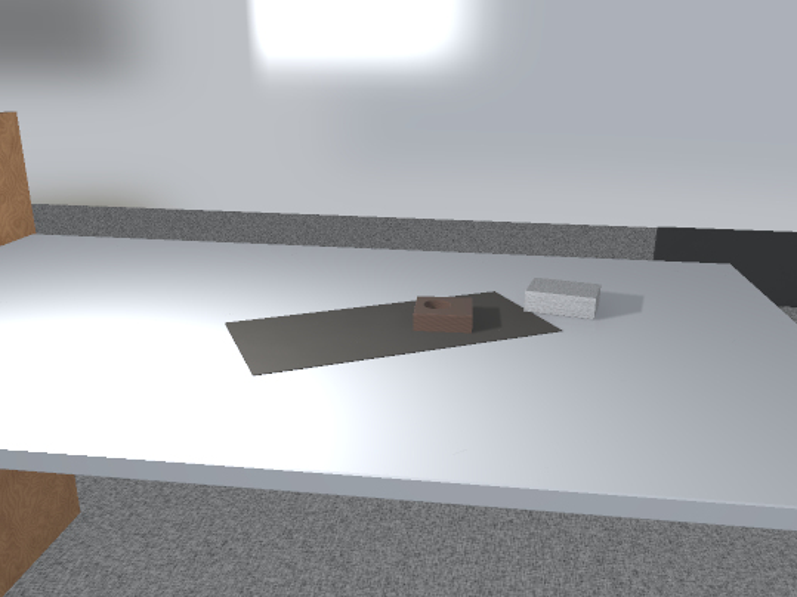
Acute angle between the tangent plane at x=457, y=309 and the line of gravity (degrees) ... 88
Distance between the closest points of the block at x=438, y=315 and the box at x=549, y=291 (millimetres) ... 91
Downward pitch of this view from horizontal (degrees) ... 18
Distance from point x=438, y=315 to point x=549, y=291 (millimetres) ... 213
